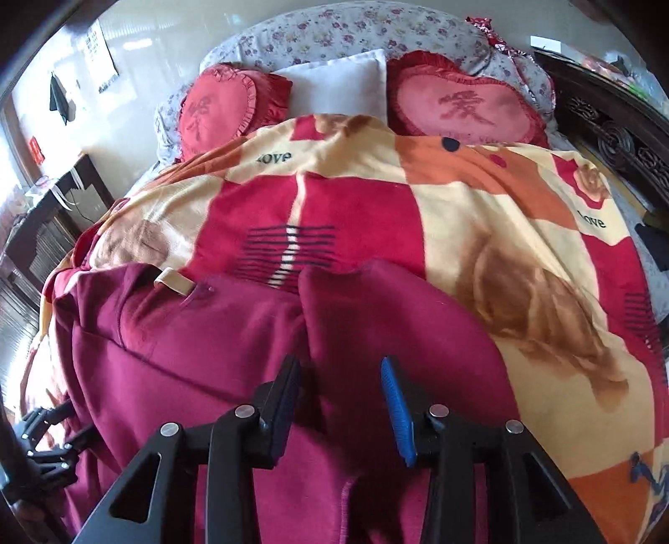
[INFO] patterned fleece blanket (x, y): <481, 218>
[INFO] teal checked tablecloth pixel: Not found
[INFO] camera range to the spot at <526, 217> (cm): 22.0
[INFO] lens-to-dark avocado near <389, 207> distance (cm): No dark avocado in view
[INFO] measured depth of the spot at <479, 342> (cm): 12.8
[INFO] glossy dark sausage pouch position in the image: Not in frame
